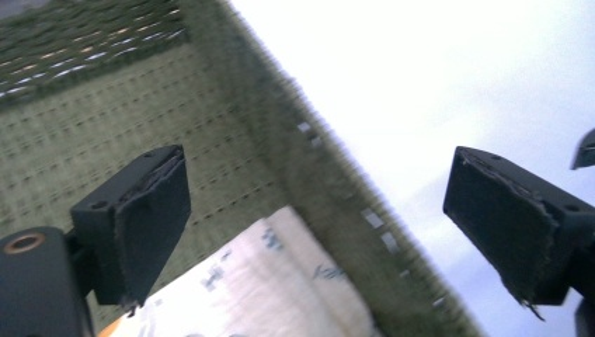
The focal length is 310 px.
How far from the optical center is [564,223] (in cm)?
6.1

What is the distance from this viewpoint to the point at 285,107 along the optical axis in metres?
0.152

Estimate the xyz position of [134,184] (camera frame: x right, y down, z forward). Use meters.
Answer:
(-0.039, 0.004, 0.073)

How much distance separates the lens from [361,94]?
0.941ft

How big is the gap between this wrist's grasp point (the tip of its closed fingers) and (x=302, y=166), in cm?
6.1

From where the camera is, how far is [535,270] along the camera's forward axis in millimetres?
66

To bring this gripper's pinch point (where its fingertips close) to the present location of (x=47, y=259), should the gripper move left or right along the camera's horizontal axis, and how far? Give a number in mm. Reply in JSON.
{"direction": "left", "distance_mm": 58}

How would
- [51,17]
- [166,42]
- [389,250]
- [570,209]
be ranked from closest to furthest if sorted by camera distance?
[570,209], [389,250], [51,17], [166,42]

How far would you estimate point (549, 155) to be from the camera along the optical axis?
26.8 cm

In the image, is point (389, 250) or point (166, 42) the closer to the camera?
point (389, 250)

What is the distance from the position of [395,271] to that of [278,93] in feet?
0.322

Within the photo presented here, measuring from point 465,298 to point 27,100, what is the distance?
0.390 m

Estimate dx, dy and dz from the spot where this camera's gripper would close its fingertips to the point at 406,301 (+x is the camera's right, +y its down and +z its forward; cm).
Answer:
(3.8, 5.7, 2.2)

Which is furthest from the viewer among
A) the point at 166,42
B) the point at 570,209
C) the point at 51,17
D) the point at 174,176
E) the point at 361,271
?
the point at 166,42

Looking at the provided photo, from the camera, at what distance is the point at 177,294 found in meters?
0.187

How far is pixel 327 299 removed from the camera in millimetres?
194

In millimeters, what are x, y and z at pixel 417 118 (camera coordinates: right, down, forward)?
(110, -46, 279)

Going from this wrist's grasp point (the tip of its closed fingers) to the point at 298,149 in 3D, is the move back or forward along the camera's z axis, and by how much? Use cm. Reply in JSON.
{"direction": "forward", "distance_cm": 5.4}

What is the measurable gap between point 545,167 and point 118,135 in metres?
0.367

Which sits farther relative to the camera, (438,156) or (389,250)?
(438,156)

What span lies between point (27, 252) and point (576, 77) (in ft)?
1.406

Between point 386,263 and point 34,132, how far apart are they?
29.3 cm

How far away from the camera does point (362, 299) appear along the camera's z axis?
0.619 ft

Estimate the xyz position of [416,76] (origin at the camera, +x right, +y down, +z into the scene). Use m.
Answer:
(0.116, -0.091, 0.299)

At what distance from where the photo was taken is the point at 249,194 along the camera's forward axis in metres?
0.237

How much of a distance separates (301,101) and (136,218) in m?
0.088

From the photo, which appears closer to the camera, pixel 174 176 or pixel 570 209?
pixel 570 209
